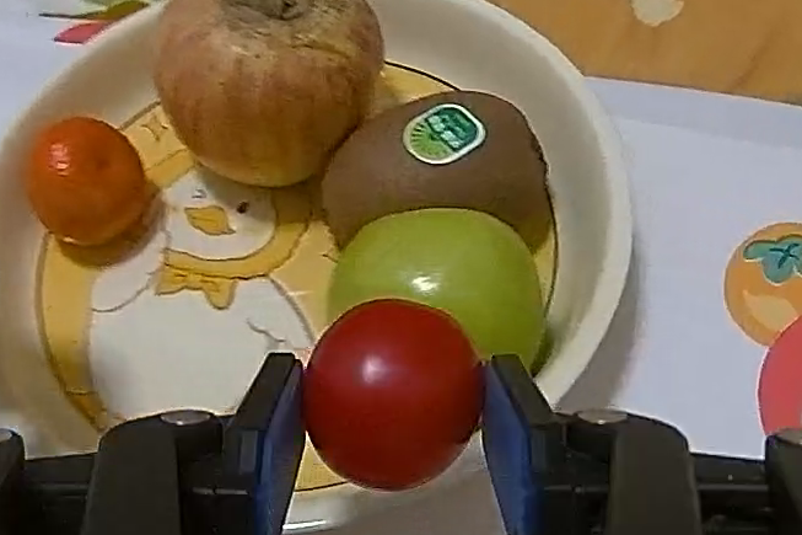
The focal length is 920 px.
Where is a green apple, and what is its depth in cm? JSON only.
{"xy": [457, 260], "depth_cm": 21.3}
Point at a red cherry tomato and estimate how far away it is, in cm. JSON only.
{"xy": [396, 376], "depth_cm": 13.1}
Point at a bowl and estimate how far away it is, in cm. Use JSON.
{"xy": [157, 321], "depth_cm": 26.4}
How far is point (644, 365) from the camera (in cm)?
24.8
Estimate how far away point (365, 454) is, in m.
0.13
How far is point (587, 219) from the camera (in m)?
0.25
